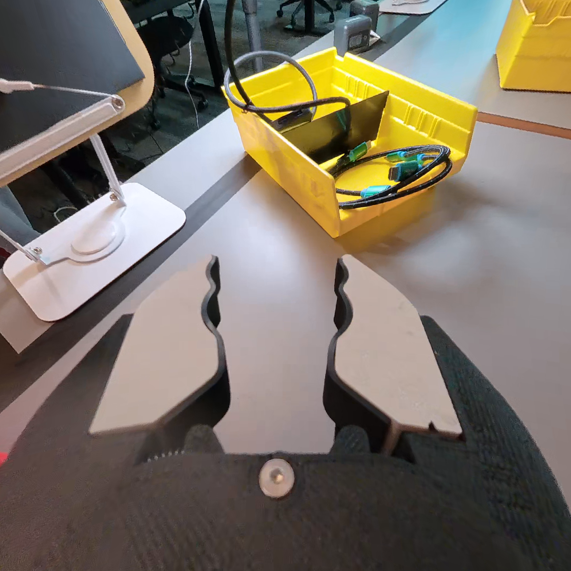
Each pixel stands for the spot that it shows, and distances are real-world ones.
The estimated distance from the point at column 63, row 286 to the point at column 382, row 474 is 44.3 centimetres.
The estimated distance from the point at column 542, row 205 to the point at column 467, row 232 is 11.2 centimetres.
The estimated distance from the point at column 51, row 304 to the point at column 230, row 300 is 22.6 centimetres.
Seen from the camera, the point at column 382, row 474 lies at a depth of 5.2 centimetres.
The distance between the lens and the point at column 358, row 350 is 8.0 centimetres.
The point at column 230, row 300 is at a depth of 34.7 centimetres.
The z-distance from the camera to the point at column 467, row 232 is 37.5 centimetres.
